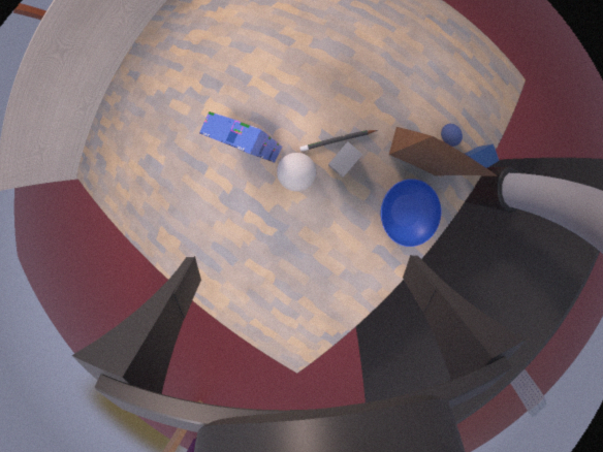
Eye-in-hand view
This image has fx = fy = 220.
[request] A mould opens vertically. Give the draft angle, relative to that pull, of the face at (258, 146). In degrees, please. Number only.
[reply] 1
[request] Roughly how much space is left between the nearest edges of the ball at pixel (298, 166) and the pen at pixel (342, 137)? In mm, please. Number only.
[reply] 13
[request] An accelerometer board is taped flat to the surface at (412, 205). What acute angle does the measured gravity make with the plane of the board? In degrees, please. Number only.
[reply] 89
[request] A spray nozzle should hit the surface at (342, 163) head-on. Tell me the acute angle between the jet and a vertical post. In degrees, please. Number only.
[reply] 0
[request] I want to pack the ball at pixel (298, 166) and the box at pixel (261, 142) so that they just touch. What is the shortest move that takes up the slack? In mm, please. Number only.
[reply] 14
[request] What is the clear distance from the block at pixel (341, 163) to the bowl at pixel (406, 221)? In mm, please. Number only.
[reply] 65
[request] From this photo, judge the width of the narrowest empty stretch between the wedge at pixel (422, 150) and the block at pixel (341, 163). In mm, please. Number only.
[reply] 51
